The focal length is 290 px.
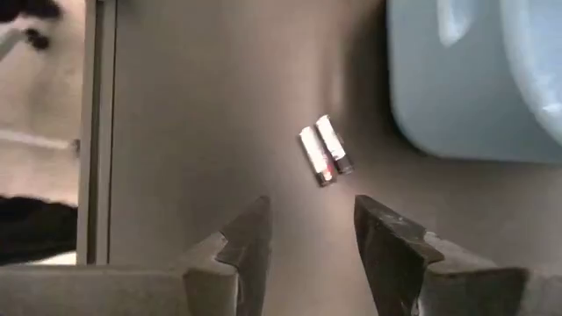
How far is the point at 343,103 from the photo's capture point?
0.220 meters

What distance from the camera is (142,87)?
0.205 metres

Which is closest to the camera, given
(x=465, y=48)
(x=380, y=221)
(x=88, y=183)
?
(x=380, y=221)

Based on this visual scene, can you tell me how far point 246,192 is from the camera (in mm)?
210

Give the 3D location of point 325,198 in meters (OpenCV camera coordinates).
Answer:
(0.032, 0.030, 0.217)

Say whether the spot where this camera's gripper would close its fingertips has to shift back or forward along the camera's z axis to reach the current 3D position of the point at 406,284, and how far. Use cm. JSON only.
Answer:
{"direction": "back", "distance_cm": 4.3}

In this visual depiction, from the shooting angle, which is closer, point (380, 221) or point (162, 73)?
point (380, 221)

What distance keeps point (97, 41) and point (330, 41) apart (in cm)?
17.4

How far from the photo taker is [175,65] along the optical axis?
0.683ft

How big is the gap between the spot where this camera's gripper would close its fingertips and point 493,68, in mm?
103

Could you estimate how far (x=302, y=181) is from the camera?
21.7 centimetres

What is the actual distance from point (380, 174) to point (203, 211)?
0.136m

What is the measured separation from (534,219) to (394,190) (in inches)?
4.89

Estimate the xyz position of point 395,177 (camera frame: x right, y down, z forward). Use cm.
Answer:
(8.7, 1.4, 22.1)

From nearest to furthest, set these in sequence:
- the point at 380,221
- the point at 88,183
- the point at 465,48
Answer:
the point at 380,221, the point at 465,48, the point at 88,183

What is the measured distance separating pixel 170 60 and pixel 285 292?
19.2 centimetres

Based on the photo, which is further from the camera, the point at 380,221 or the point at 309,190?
the point at 309,190

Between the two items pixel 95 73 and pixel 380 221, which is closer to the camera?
pixel 380 221

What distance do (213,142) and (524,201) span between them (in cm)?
25.6

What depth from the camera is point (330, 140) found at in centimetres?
21.6

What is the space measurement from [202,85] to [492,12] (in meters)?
0.174

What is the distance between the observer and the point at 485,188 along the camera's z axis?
229 millimetres

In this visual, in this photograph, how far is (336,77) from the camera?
0.220m

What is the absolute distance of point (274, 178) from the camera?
21.4 centimetres

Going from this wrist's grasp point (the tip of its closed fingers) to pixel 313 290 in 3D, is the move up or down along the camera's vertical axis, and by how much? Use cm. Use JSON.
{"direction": "down", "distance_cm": 8.0}

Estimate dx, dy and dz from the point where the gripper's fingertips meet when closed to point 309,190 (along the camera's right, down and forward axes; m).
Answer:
(0.009, 0.005, 0.108)

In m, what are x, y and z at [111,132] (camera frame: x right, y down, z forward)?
(-0.122, -0.019, 0.199)
